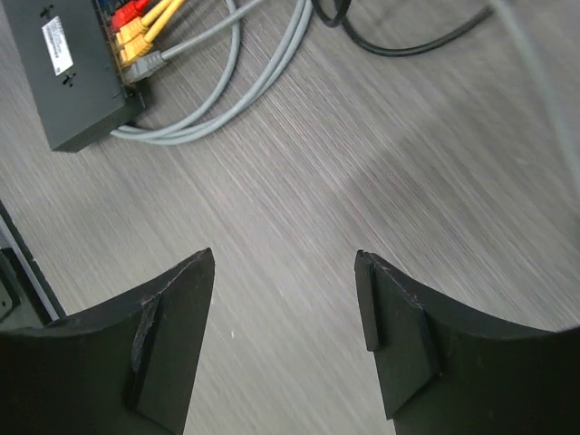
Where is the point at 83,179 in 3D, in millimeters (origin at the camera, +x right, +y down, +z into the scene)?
(-215, -39, 365)

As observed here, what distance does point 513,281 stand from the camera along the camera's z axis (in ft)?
0.781

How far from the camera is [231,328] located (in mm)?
319

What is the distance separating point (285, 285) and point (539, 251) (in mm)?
184

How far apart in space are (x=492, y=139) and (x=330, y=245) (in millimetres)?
135

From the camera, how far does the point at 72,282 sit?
0.384 m

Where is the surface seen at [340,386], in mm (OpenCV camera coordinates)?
(40, 138, 288)

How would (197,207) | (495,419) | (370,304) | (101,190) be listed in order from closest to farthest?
(495,419) < (370,304) < (197,207) < (101,190)

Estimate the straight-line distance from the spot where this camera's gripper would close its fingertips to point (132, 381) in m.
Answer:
0.081

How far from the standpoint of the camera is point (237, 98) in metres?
0.296

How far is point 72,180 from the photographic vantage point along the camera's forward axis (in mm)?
370

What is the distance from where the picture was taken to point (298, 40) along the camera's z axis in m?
0.269

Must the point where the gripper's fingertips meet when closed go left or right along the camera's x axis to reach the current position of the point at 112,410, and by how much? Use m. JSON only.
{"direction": "left", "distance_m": 0.034}

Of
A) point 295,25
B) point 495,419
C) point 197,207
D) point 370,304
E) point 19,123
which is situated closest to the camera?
point 495,419

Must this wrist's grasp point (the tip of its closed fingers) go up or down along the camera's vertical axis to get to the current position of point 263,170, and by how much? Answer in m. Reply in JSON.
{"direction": "up", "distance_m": 0.056}

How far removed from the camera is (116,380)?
0.227 feet

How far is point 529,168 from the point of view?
0.229 metres

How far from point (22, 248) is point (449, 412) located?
487 millimetres

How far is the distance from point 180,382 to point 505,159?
0.768ft

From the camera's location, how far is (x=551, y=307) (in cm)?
23.2

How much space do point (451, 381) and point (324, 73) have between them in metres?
0.247

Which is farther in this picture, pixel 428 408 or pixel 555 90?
pixel 555 90

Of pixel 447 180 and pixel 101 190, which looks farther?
pixel 101 190

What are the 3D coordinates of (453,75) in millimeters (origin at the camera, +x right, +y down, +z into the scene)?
(110, -96, 240)

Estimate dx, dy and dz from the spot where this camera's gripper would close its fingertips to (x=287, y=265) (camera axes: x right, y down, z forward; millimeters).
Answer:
(0, 22, 145)

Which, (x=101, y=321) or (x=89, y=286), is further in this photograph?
(x=89, y=286)

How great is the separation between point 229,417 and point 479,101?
1.099ft
